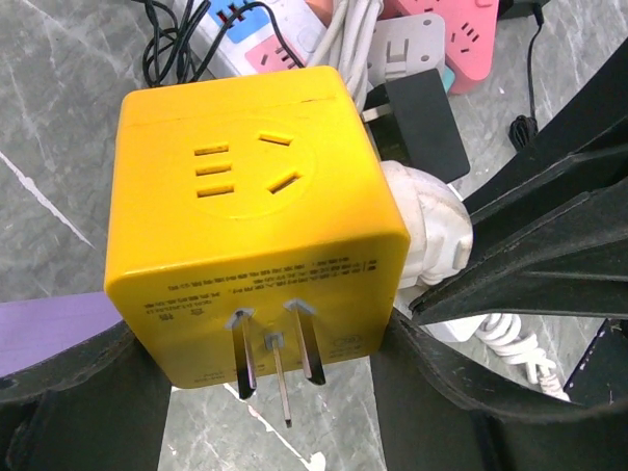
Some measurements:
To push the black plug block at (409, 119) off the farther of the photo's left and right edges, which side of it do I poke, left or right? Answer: Right.
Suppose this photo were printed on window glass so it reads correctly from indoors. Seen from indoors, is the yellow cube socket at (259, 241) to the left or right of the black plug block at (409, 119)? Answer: Left.
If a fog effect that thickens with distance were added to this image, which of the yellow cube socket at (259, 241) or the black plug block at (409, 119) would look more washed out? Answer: The black plug block.
